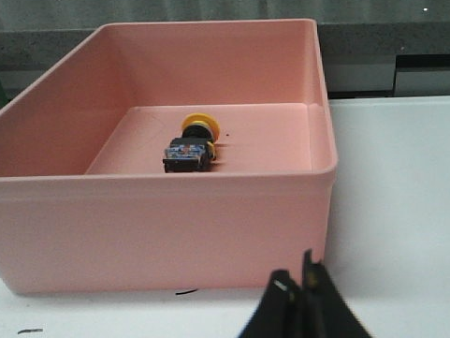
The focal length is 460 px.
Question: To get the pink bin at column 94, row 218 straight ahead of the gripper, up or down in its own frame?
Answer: Down

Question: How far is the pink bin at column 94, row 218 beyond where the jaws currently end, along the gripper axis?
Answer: About 15.3 centimetres

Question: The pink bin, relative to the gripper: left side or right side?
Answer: Left

